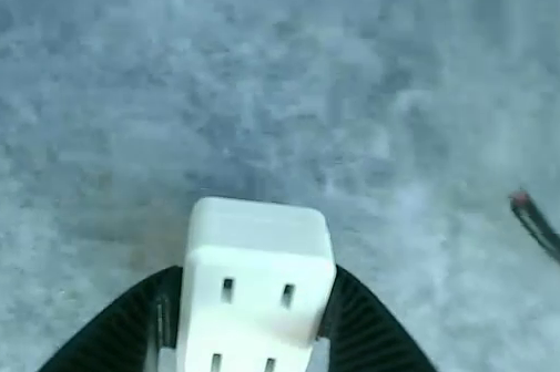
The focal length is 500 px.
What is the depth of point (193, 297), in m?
0.110
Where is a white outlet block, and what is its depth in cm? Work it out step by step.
Position in the image: (257, 281)
Edge pixels: (181, 297), (324, 314)
Apparent size = sqrt((324 - 181)^2 + (314 - 297)^2) = 144 px
Real size ≈ 3.2 cm
Depth = focal length * real size / apparent size = 500 * 3.2 / 144 = 11.1 cm
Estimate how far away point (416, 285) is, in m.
0.144
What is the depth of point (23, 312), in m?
0.153
